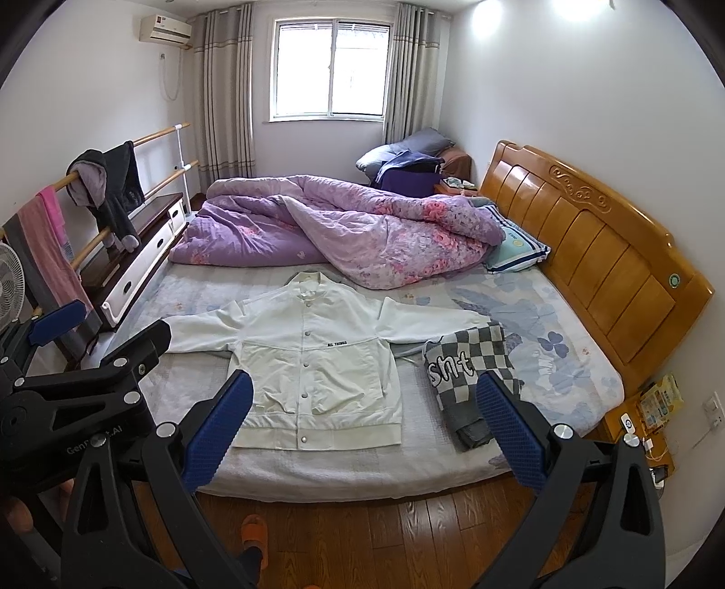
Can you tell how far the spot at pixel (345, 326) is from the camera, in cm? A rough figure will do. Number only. 91
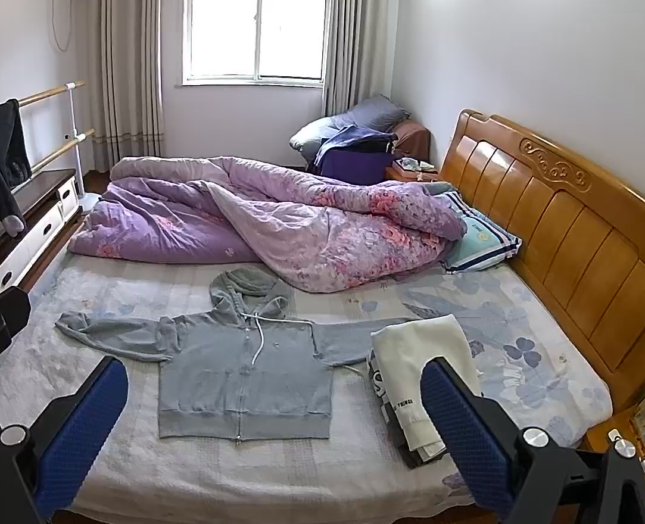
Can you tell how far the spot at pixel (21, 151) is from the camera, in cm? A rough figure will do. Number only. 148
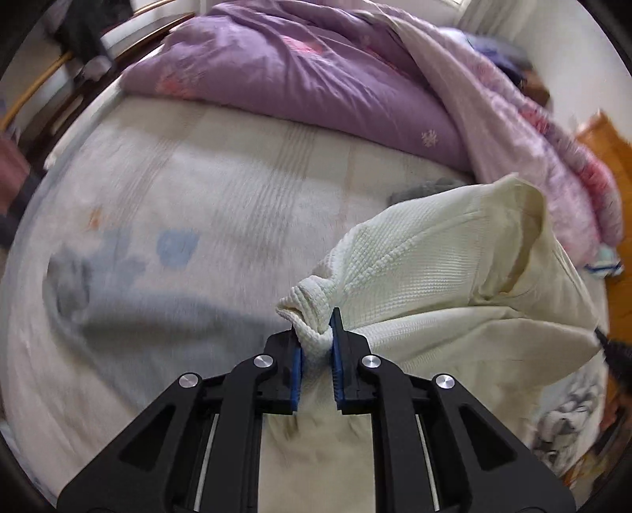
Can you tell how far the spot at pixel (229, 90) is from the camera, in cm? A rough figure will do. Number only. 40
